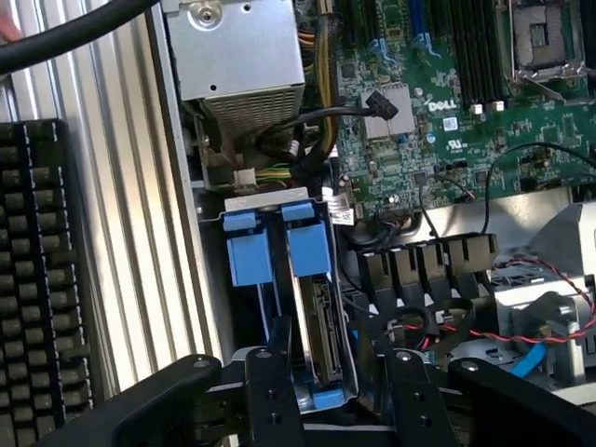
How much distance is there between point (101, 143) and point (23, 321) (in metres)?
0.169

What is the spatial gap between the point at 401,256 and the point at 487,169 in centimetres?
15.2

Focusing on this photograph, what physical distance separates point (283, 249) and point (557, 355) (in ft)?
0.590

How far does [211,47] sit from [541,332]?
0.836ft

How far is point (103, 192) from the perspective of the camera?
343mm

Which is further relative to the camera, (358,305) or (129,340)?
(129,340)

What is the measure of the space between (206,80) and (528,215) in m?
0.333

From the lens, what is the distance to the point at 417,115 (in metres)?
0.336

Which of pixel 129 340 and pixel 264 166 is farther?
pixel 129 340

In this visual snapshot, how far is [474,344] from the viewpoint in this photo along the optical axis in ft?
0.878

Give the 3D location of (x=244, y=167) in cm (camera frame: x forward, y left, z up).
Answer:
(32.8, 4.8, 5.4)

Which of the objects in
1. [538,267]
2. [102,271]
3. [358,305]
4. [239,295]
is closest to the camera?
[239,295]

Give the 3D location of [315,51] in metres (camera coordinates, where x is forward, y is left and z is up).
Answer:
(0.247, -0.012, 0.119)

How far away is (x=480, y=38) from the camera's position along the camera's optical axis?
13.12 inches

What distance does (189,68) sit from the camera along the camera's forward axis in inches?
7.06

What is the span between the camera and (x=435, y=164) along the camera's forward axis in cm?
34.1

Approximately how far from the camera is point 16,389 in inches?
12.32

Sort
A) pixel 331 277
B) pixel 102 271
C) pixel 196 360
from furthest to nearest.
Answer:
pixel 102 271
pixel 331 277
pixel 196 360

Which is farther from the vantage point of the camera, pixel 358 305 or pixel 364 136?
pixel 364 136

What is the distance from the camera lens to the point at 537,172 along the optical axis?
34.7 cm

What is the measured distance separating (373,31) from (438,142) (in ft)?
0.379

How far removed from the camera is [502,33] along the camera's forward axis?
1.105 ft

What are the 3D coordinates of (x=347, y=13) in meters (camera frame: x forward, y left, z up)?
(0.320, -0.044, 0.189)
